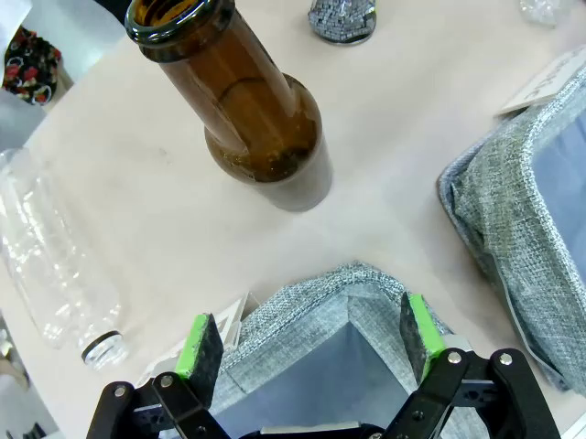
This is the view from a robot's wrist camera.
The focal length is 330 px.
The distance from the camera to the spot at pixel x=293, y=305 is 171 mm.
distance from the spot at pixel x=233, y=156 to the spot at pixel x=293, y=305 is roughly 82 mm
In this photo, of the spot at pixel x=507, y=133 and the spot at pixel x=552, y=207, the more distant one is the spot at pixel x=552, y=207.
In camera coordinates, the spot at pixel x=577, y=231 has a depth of 201 mm.
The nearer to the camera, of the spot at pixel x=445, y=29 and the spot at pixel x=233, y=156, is the spot at pixel x=233, y=156.
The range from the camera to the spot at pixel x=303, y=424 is 226 mm.
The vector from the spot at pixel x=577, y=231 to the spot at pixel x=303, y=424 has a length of 271 mm.
